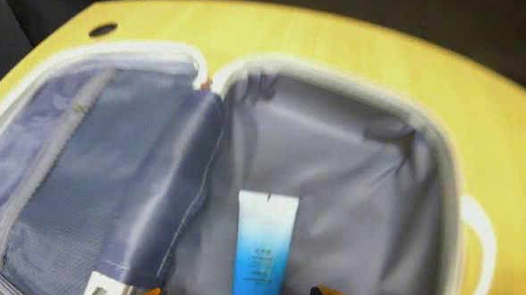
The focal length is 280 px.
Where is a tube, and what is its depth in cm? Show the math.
Location: (268, 209)
Endpoints: (235, 260), (286, 265)
Span in the image = sqrt((286 - 235)**2 + (265 - 260)**2) = 51 px
Physical span ~ 3.8 cm
Distance = focal length * physical span / span in the image = 280 * 3.8 / 51 = 20.9 cm
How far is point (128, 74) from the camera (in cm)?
24.2
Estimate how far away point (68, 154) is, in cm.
20.0
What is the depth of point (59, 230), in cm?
16.7
